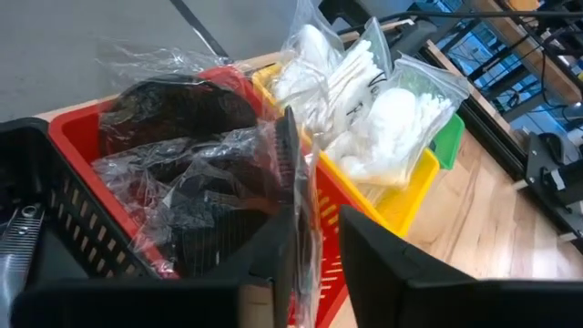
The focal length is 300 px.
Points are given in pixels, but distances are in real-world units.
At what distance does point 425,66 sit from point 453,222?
210mm

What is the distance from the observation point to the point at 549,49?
4.468ft

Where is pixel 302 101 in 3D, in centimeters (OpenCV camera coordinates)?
(0.7, -4.7, 21.3)

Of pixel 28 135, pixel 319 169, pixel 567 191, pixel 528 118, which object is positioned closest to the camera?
pixel 28 135

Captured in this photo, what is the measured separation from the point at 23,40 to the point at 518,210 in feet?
5.163

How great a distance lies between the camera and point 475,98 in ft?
1.917

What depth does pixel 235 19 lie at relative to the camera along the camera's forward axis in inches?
68.37

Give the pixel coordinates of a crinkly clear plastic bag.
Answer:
(283, 173)

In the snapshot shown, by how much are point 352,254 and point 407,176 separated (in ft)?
0.578

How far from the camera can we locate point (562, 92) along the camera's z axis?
1.329 meters

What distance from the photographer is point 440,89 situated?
0.706 ft

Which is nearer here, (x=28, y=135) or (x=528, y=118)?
(x=28, y=135)

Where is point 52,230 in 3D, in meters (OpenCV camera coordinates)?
(-0.124, 0.033, 0.150)

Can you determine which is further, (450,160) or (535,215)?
(535,215)

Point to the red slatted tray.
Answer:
(83, 156)

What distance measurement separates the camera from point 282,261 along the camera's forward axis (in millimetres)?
67

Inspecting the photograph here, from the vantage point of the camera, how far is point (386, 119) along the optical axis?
0.651 ft

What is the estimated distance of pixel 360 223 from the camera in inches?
3.47

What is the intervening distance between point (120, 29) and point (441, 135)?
4.852 feet
